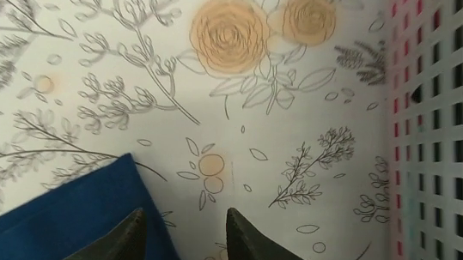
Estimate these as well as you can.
finger-to-blue cloth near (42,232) gap ... 8 centimeters
